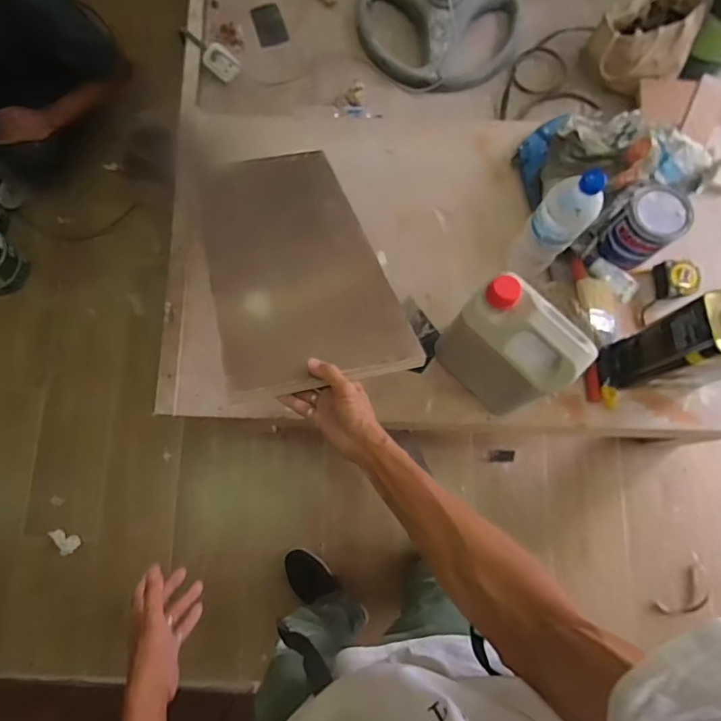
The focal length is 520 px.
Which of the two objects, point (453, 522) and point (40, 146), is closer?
point (453, 522)

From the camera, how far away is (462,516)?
1.639 feet

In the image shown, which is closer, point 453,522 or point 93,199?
point 453,522

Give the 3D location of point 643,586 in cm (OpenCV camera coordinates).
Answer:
(73.4, 59.7, 140.1)

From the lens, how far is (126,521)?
135.6cm

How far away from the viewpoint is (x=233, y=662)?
4.107ft

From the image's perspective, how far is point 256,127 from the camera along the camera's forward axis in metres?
1.036

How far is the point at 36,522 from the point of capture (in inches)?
51.06

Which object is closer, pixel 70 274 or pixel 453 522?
pixel 453 522

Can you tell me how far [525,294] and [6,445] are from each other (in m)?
1.389

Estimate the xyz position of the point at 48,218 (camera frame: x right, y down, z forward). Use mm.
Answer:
(-965, -437, 1529)

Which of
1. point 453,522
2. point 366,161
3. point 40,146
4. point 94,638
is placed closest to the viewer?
point 453,522

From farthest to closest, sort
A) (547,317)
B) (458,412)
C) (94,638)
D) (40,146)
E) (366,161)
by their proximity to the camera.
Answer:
(40,146) > (94,638) > (366,161) > (458,412) > (547,317)

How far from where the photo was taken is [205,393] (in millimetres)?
886

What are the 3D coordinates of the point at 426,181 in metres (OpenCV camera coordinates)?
(0.122, -0.340, 1.019)

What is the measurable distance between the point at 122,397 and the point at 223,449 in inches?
13.30

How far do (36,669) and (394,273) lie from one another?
51.36 inches

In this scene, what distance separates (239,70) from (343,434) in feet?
3.417

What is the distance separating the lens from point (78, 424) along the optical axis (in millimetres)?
1377

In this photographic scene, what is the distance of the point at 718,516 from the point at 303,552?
1.115 metres

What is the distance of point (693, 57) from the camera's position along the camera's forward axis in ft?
4.226

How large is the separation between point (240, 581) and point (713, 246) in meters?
1.300

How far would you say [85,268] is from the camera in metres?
1.509
